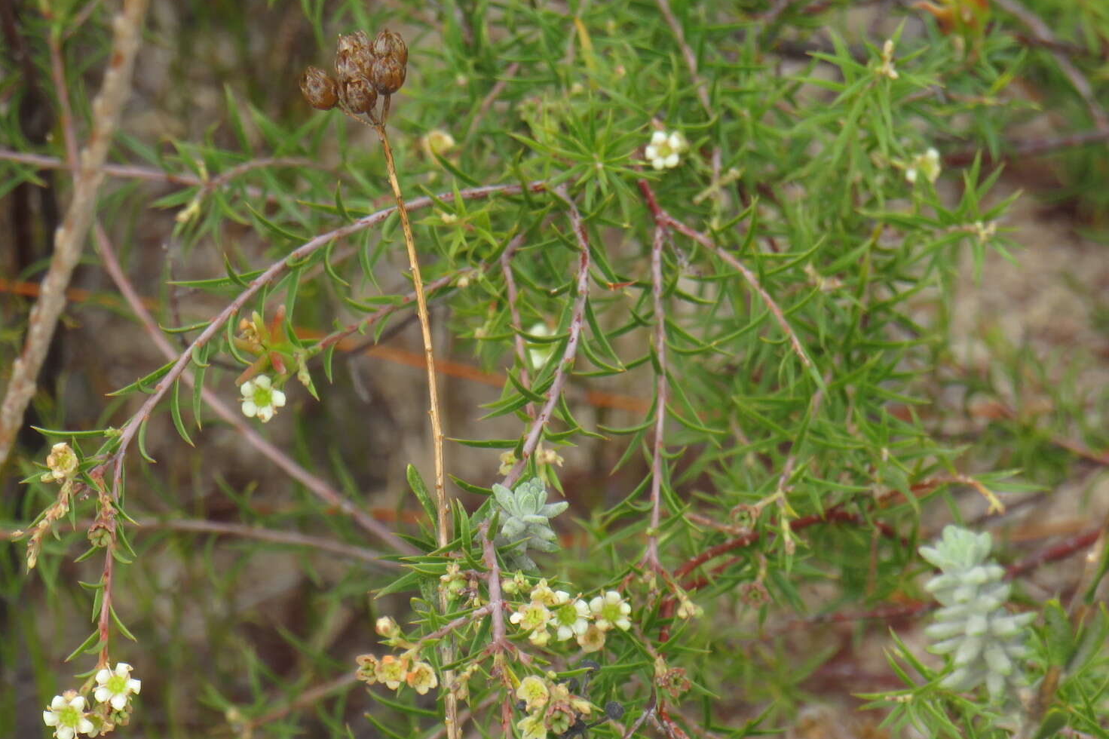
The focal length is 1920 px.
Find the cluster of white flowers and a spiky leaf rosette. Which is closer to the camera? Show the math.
Cluster of white flowers: pixel (571, 617), depth ≈ 27.6 cm
Spiky leaf rosette: pixel (973, 614), depth ≈ 24.5 cm
Comparison: 24.5 < 27.6
Closer to the camera: spiky leaf rosette
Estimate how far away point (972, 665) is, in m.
0.252
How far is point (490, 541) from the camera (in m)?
0.282
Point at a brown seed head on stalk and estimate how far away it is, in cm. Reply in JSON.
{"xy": [359, 76], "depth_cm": 28.0}
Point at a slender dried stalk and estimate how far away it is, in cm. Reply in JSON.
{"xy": [431, 369], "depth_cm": 28.9}
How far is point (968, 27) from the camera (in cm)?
37.3
